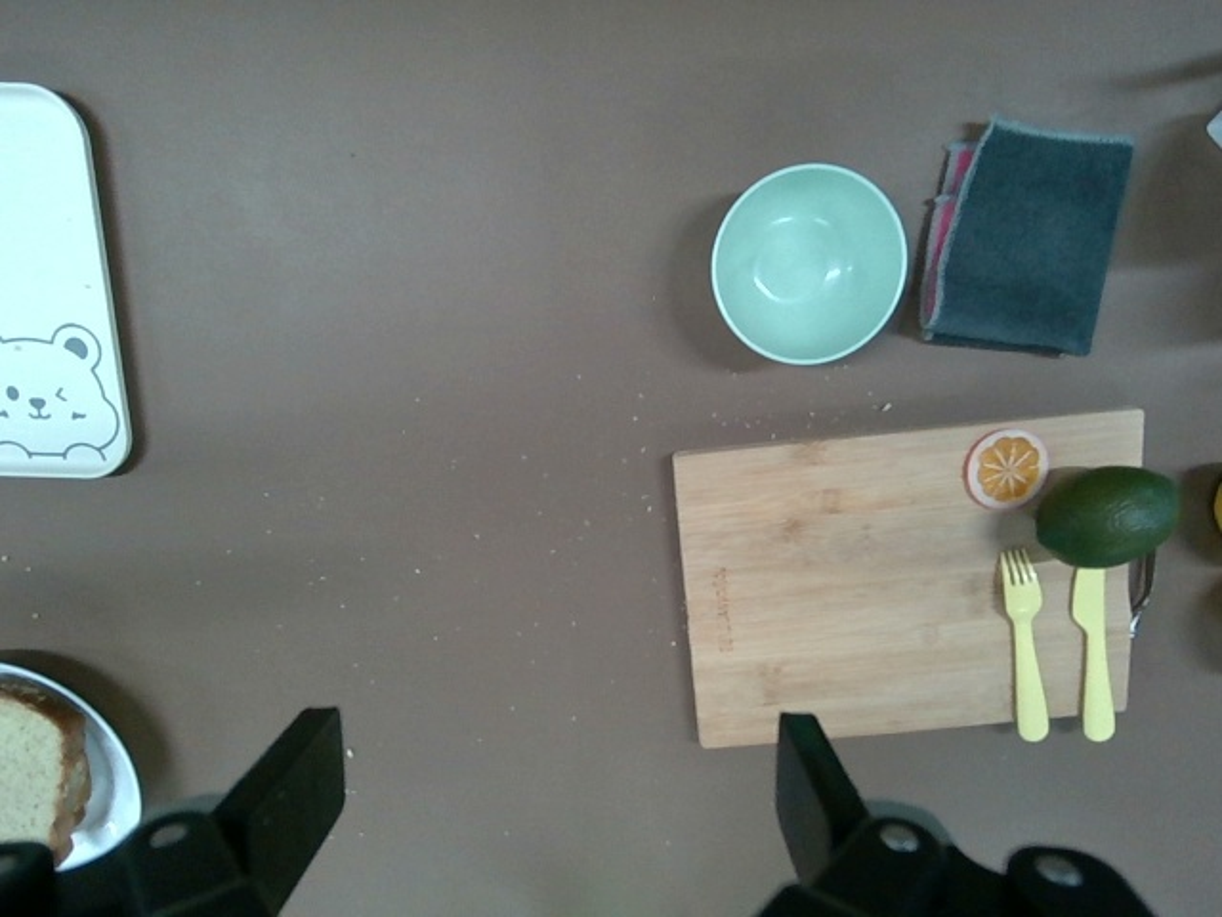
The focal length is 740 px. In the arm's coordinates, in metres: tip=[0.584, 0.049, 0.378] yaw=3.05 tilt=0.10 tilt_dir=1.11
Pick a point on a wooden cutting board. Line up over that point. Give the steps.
Wooden cutting board: at (842, 587)
Going straight down, the gripper lands at: (614, 435)
Gap right in the image: about 0.167 m
Gap up in the image: about -0.111 m
Image right, in the arm's axes = (cos(yaw), sin(yaw)) = (cos(3.05), sin(3.05)) = (-0.996, 0.091)
Image up, in the arm's axes = (-sin(yaw), cos(yaw)) = (-0.091, -0.996)
Move = gap right * image right + gap up * image up = 0.167 * (-0.996, 0.091) + (-0.111) * (-0.091, -0.996) = (-0.156, 0.126) m
Goal = tip + move = (0.584, 0.049) + (-0.156, 0.126) = (0.428, 0.175) m
Length of the move = sqrt((-0.156)^2 + 0.126^2) = 0.201 m
Lined up to begin with (within 0.02 m)? 0.201 >= 0.02, so no
